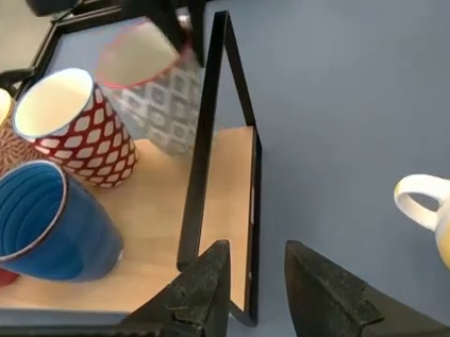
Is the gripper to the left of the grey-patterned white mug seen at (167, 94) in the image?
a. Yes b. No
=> b
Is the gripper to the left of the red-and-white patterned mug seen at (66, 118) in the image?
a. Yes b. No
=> b
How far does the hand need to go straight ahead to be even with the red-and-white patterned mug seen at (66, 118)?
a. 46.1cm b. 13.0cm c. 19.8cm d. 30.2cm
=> c
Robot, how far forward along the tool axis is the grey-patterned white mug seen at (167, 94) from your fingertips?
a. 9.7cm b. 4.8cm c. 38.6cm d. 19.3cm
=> d
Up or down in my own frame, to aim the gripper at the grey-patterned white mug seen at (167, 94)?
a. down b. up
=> b
